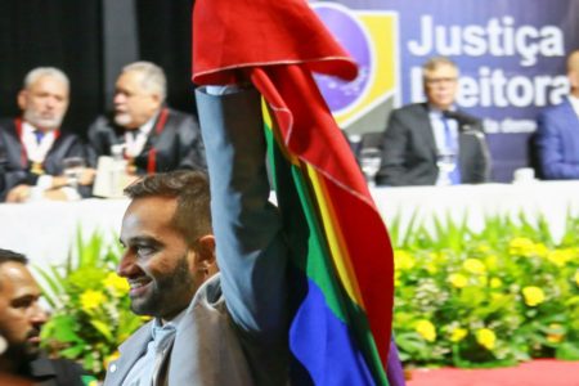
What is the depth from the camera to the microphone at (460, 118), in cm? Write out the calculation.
Edges: (442, 112), (483, 129)
Actual span across the view ~ 23.7 cm
Span in the image = sqrt((483 - 442)**2 + (129 - 112)**2) = 44 px
Focal length ~ 1990 px
Distance = focal length * actual span / span in the image = 1990 * 23.7 / 44 = 1071.9 cm
